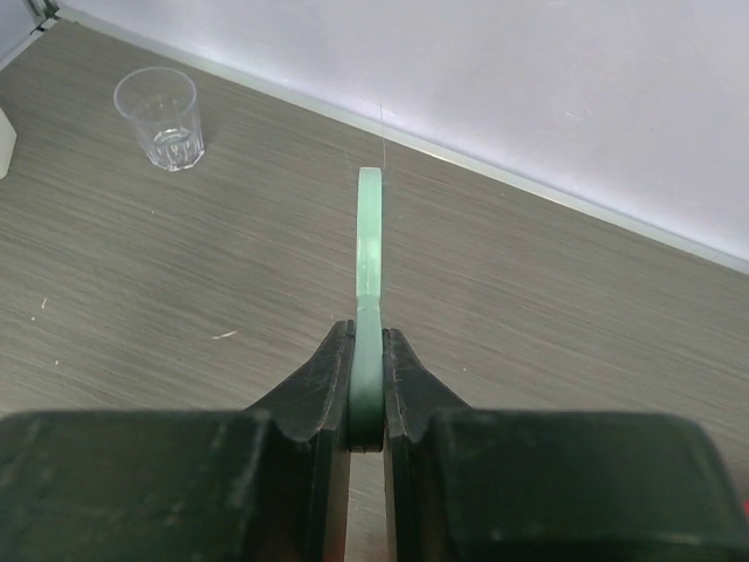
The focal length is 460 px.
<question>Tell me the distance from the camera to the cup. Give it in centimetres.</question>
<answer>51.7</answer>
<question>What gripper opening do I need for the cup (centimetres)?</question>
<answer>7.9</answer>
